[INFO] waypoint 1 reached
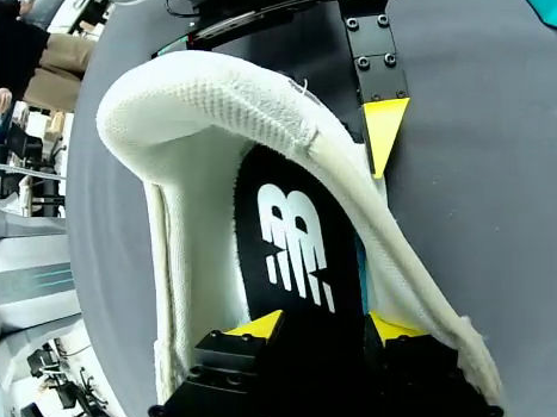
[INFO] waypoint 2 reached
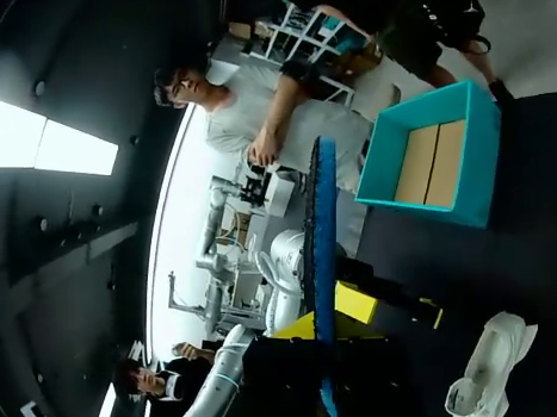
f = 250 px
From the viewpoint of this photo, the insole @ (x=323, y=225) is 9cm away.
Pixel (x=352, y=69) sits 324cm from the camera.
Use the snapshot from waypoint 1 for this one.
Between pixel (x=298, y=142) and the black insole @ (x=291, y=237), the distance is 5cm.
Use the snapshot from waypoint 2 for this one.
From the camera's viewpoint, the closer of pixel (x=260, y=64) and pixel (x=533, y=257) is pixel (x=533, y=257).
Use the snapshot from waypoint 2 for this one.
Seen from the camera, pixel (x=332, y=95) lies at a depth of 373cm.
